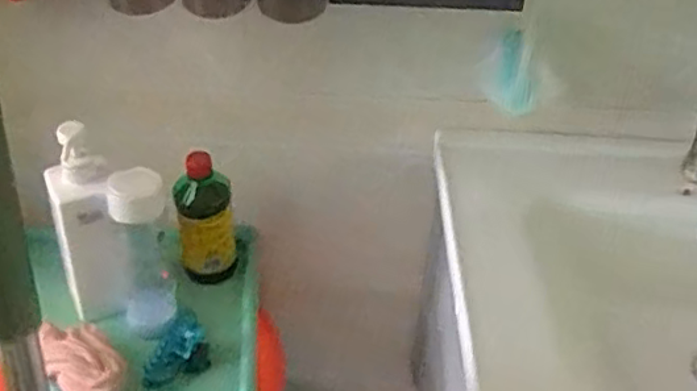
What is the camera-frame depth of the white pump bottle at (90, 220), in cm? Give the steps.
Edge pixels: (66, 121), (110, 316)
Physical span across the view ~ 22.5 cm
Apparent span = sqrt((110 - 66)**2 + (316 - 121)**2) = 200 px
Focal length ~ 750 px
Distance = focal length * physical span / apparent span = 750 * 22.5 / 200 = 84.4 cm
